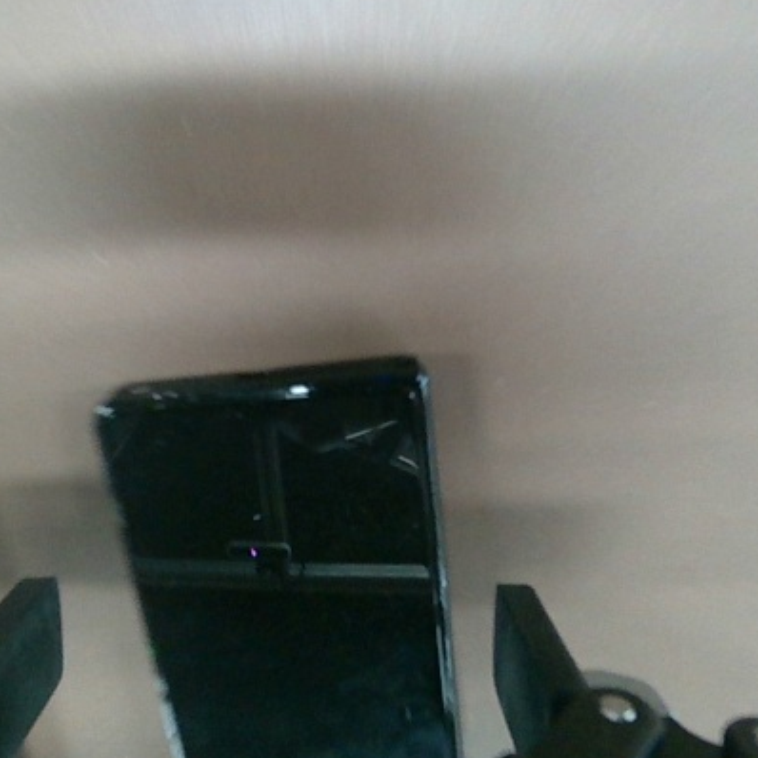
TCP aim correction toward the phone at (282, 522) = Left 0 centimetres / up 2 centimetres.
